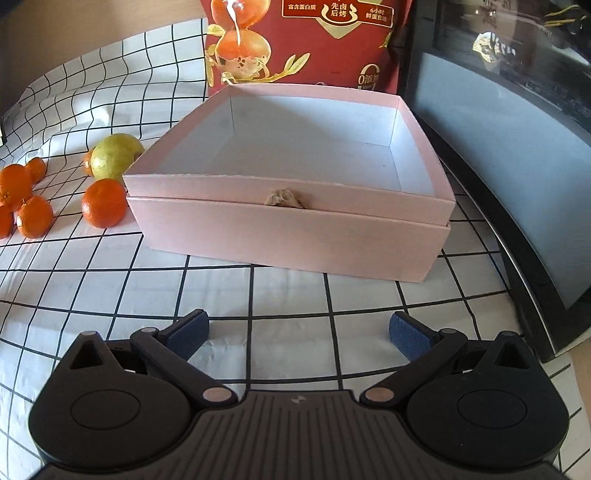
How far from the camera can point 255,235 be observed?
162mm

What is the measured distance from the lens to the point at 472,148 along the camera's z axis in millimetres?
199

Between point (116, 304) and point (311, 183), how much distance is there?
0.492 ft

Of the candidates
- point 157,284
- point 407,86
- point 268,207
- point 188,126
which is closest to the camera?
point 268,207

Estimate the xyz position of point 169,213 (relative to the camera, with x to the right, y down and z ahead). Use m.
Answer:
(-0.080, -0.022, 0.160)

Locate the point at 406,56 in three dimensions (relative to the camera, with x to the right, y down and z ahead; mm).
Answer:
(133, -235, 259)

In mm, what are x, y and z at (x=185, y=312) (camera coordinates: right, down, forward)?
(-68, 39, 156)

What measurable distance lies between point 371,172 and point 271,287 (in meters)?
0.155

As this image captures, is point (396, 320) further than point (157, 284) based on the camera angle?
No

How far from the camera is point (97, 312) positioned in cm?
15.1

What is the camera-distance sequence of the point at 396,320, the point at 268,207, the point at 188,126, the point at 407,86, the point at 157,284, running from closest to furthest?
the point at 396,320 < the point at 268,207 < the point at 157,284 < the point at 188,126 < the point at 407,86

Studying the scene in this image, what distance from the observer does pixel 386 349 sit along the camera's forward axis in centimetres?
14.1

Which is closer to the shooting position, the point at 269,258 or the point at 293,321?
the point at 293,321

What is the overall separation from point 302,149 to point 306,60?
0.102m

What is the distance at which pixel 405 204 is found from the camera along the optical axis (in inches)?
5.15

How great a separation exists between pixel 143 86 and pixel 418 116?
392mm

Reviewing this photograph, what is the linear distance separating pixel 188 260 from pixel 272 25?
0.835 ft

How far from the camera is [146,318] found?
15.2 centimetres

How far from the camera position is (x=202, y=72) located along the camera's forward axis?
34.2 centimetres

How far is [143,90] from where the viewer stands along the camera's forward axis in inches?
12.41

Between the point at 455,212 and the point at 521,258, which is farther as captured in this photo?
the point at 455,212

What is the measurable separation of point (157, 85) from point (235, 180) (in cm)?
33.3

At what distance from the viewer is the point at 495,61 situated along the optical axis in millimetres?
195
